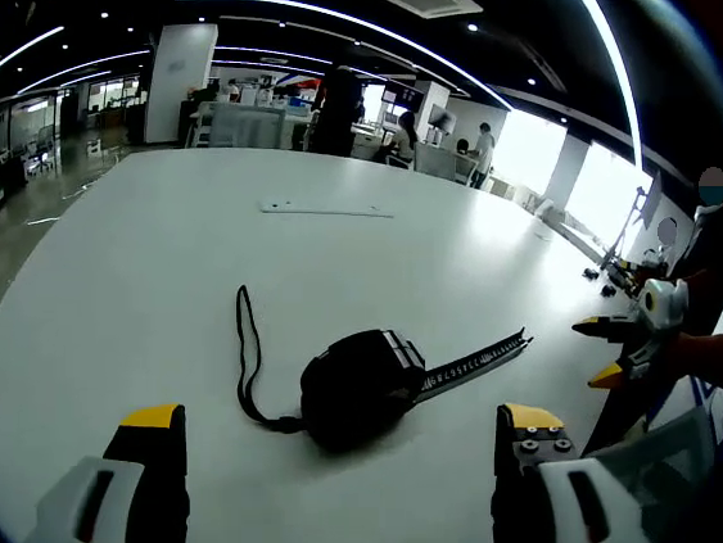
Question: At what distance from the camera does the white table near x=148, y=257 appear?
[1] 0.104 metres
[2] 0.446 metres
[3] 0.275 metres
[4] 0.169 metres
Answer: [3]

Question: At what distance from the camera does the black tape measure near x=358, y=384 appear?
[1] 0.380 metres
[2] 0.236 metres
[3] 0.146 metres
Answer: [3]

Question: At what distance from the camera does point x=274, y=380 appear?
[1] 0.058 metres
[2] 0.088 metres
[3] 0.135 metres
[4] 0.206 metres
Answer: [4]

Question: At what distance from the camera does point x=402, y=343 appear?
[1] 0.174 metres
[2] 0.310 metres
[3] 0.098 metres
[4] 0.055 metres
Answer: [1]

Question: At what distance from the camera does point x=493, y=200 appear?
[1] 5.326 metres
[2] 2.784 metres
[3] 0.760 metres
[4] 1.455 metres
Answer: [4]

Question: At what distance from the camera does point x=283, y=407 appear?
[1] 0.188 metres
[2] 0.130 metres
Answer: [1]

